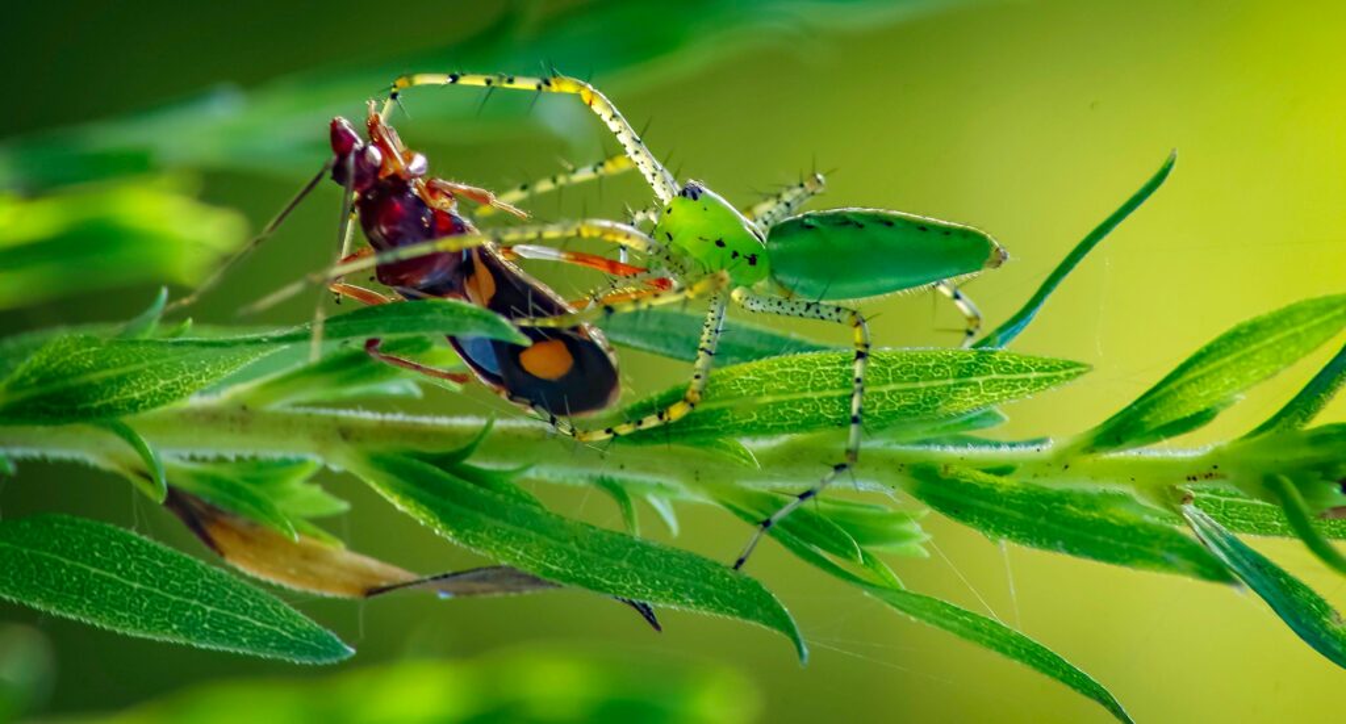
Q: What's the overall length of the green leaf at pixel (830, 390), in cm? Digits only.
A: 1.7
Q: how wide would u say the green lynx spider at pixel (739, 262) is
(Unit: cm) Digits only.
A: 1.6
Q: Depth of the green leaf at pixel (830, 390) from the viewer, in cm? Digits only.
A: 6.9
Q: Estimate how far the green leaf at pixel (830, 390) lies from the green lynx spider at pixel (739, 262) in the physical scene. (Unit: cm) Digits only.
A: 1.8
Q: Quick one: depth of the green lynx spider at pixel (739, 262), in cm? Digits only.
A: 8.6
